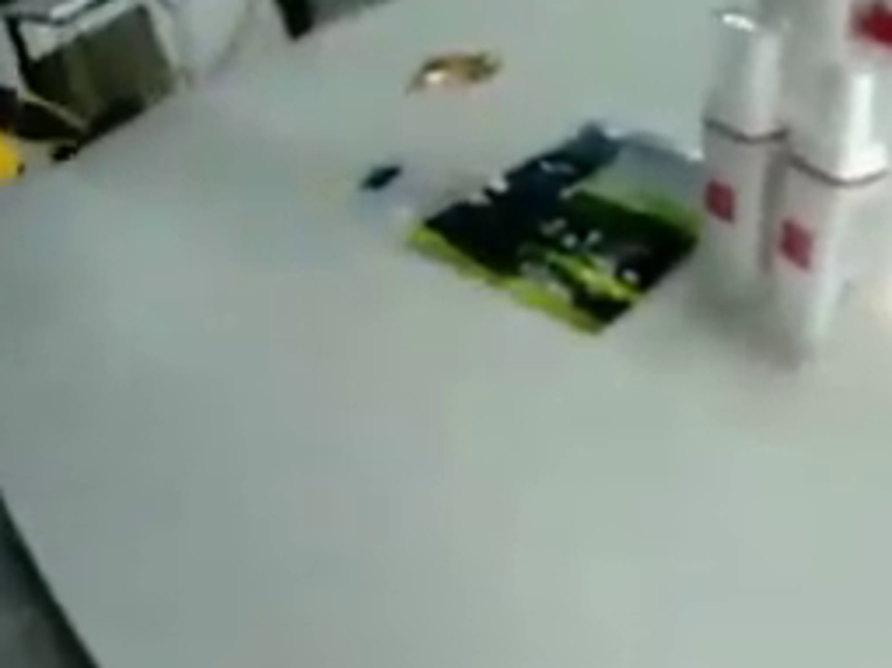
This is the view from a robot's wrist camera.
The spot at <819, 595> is 0.000 m above the table.
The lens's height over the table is 0.192 m.
